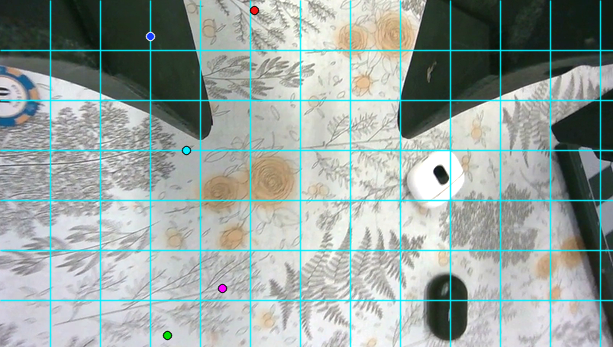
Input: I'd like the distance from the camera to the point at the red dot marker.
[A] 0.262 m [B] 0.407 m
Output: A
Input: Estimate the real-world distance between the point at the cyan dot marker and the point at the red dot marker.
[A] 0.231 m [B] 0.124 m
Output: B
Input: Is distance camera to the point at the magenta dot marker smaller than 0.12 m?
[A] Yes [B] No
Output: B
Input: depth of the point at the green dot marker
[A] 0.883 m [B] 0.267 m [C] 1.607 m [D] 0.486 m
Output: B
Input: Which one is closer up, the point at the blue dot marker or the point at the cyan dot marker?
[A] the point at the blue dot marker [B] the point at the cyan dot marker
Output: A
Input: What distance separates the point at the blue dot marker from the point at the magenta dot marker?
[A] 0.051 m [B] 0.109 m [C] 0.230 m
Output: C
